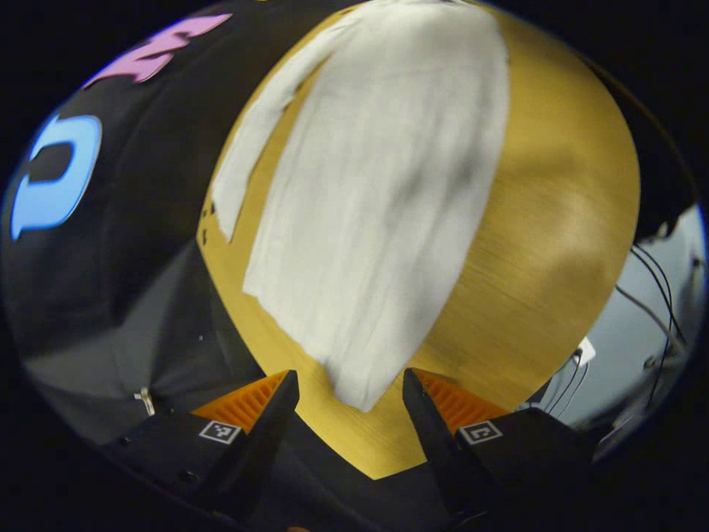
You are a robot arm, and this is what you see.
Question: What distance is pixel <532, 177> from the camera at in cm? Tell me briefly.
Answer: The camera is 8.7 cm from pixel <532, 177>.

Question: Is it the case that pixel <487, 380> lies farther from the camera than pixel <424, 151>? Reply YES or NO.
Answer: NO

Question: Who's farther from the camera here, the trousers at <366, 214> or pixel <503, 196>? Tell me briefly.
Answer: The trousers at <366, 214> is more distant.

